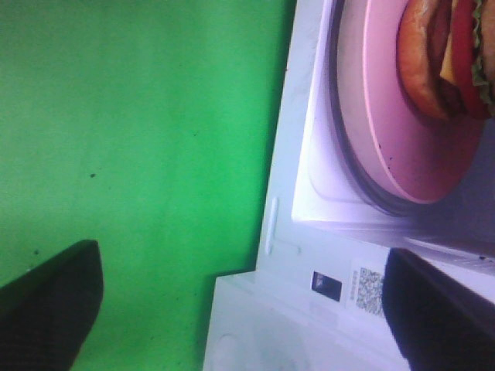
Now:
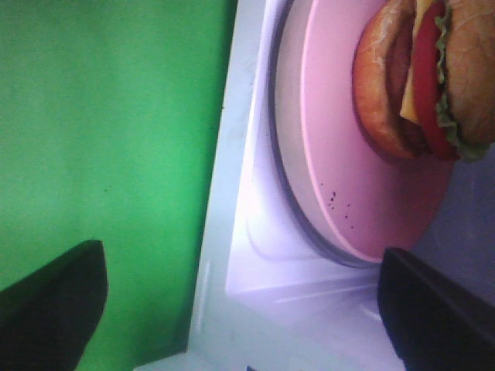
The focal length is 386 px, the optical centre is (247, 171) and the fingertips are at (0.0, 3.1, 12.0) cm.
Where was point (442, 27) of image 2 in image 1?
[478, 0]
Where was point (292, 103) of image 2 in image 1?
[355, 59]
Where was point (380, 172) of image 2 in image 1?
[418, 134]
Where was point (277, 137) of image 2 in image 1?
[337, 92]
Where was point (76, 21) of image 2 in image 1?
out of view
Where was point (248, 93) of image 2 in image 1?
[311, 56]
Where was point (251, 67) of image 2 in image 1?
[314, 34]
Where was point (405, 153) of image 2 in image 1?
[441, 114]
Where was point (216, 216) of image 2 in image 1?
[282, 160]
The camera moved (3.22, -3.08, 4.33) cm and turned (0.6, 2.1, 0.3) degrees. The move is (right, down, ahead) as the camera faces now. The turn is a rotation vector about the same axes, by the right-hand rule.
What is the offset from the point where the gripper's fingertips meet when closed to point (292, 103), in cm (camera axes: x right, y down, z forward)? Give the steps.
In image 1: (355, 59)
Lens distortion: small
Without the rotation = (355, 59) rotated by (-0.6, -2.1, -0.3) degrees = (339, 64)
Disparity in x = 339 - 292 = 47 px
Pixels from centre = 339 - 247 = 92 px
Depth = (focal length * move right - pixels from centre * move ahead) / disparity = (386 * 3.22 - 92 * 4.33) / 47 = (1242.92 - 398.36) / 47 = 844.56 / 47 = 18.0 cm
Right of the camera = (x - centre x) * depth / focal length = (292 - 247) * 18.0 / 386 = 2.1 cm
Down from the camera = (y - centre y) * depth / focal length = (103 - 171) * 18.0 / 386 = -3.2 cm
Offset = (right, down, depth) - fingertips = (2.1, -3.2, 18.0) - (0.0, 3.1, 12.0) = (2.1, -6.3, 6.0) cm
Is that point where the fingertips would close? no
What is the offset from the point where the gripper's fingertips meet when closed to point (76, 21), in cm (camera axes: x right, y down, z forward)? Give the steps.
In image 1: out of view, so can't triangulate
Depth: about 19.7 cm
Right of the camera = (x - centre x) * depth / focal length = (76 - 247) * 19.7 / 386 = -8.7 cm
Down from the camera = (y - centre y) * depth / focal length = (21 - 171) * 19.7 / 386 = -7.7 cm
Offset = (right, down, depth) - fingertips = (-8.7, -7.7, 19.7) - (0.0, 3.1, 12.0) = (-8.7, -10.8, 7.7) cm
Is that point where the fingertips would close? no
